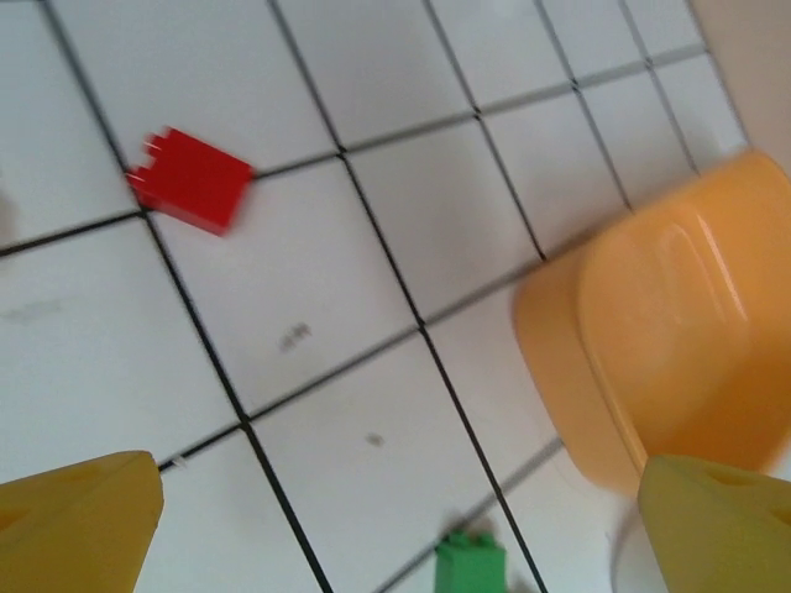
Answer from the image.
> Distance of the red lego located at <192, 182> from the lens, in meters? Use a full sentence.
The red lego located at <192, 182> appears at a camera distance of 0.203 meters.
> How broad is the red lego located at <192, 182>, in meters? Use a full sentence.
The physical width of the red lego located at <192, 182> comes out to 0.041 meters.
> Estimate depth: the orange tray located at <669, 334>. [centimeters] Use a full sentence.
The camera is separated from the orange tray located at <669, 334> by 34.4 centimeters.
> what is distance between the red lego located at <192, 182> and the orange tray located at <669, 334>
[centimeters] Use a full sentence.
Between the red lego located at <192, 182> and the orange tray located at <669, 334>, the distance is 32.1 centimeters.
